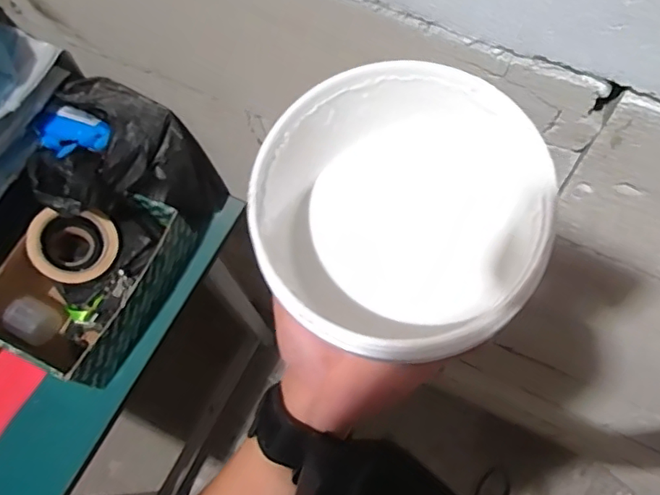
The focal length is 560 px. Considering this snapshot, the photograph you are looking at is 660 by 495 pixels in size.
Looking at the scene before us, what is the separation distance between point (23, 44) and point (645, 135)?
68.7cm

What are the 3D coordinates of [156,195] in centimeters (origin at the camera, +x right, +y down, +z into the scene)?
(-22.4, -6.8, 74.4)

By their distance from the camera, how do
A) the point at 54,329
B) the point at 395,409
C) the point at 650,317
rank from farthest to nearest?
the point at 395,409
the point at 54,329
the point at 650,317

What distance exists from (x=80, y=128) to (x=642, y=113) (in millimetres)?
643

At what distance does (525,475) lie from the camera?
1.338 meters

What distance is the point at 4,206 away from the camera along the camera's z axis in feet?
2.501

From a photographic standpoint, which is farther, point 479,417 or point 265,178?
point 479,417

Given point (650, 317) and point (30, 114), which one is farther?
point (30, 114)

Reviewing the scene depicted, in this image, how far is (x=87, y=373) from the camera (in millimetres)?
707

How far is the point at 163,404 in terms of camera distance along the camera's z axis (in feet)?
5.124

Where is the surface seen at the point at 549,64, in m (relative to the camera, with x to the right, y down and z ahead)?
(0.140, -0.117, 0.344)

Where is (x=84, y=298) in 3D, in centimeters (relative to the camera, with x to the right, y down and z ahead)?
(-33.4, 7.0, 78.8)

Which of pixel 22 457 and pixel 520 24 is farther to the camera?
pixel 22 457

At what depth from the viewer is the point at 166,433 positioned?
1.582m

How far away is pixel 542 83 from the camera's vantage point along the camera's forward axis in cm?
36.1

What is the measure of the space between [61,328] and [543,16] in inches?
28.53

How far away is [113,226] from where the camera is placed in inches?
30.48

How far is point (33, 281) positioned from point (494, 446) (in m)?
1.113

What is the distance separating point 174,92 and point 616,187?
487mm

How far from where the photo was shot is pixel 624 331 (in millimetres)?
626

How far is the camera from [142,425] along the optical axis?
1555 millimetres

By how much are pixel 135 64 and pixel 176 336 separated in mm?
1028

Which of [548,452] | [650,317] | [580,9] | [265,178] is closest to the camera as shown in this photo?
[265,178]
